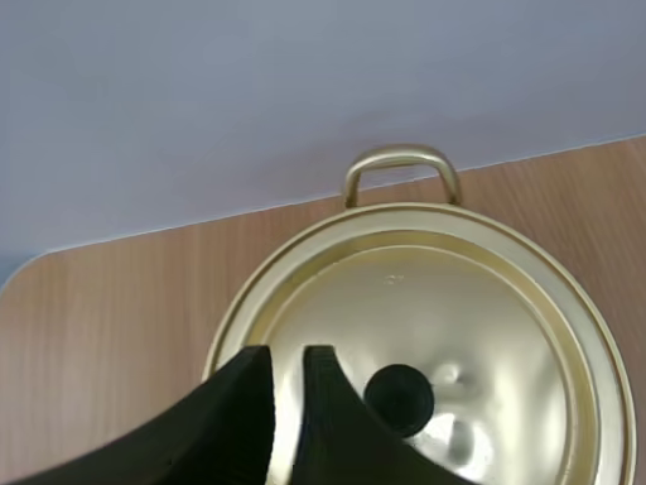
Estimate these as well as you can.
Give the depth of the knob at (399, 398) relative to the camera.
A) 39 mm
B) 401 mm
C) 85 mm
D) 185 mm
D

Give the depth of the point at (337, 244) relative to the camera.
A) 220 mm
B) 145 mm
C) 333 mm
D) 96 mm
A

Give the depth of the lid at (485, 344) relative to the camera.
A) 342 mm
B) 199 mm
B

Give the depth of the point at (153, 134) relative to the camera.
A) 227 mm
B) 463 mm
A

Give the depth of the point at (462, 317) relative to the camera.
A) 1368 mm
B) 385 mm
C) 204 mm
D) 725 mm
C

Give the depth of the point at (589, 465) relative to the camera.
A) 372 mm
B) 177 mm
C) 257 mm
B

